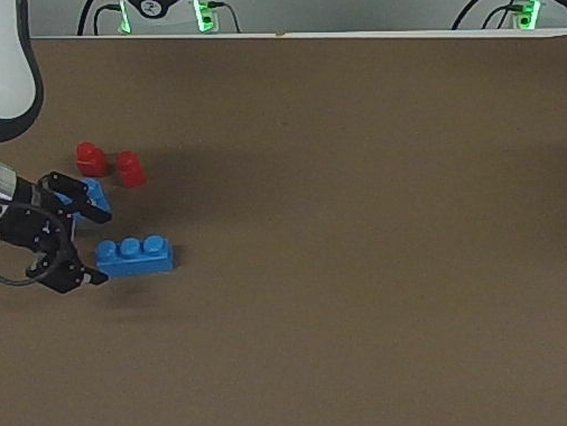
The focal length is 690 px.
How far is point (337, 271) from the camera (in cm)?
97.2
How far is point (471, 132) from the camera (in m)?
1.13
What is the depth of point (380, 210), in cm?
103.7
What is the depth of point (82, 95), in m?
1.15
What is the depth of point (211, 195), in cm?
104.4
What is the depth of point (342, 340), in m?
0.92
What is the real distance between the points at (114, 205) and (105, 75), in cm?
27.4
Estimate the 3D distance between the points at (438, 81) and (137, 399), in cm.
68.5
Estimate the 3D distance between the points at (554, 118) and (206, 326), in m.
0.64
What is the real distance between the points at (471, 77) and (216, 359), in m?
0.63
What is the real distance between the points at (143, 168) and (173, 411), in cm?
38.0
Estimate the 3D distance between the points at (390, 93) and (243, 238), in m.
0.36
